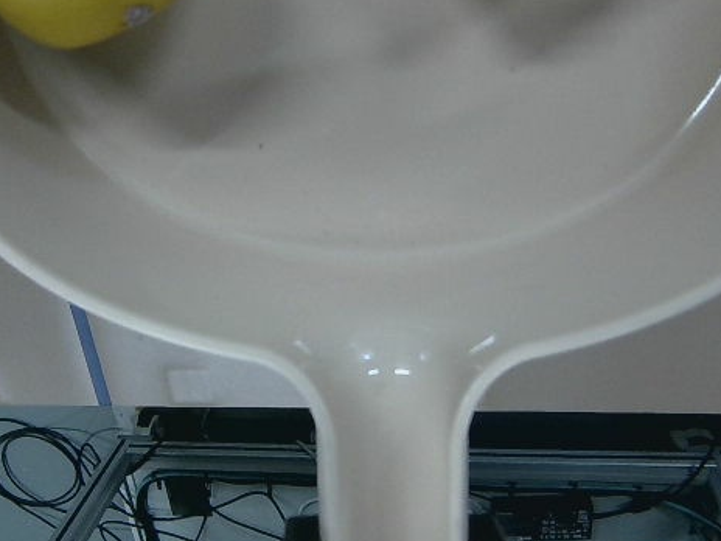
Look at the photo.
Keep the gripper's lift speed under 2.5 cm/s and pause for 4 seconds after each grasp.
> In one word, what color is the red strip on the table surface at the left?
Blue
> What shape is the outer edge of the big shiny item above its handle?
It is a smooth, rounded curve that narrows into the handle.
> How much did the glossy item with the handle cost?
The photo can't show what it cost.
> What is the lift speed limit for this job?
Under 2.5 cm/s
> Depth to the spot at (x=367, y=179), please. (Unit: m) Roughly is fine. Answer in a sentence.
From the lens, the spot at (x=367, y=179) is about 0.19 metres away.
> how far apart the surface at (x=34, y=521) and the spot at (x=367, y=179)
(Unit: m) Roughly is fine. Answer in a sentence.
The 3D distance between the surface at (x=34, y=521) and the spot at (x=367, y=179) comes to 1.83 metres.
